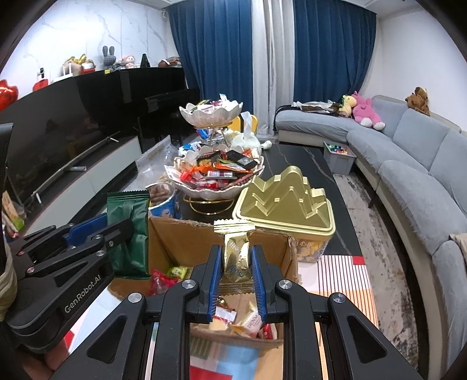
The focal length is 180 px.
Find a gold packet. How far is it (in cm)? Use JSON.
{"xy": [235, 231], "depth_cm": 12.6}
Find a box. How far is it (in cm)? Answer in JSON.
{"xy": [184, 243], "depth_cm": 30.5}
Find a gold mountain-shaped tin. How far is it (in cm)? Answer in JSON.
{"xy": [284, 203], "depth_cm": 31.9}
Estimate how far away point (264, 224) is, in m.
0.332
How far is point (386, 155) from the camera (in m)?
0.893
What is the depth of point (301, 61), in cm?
176.9
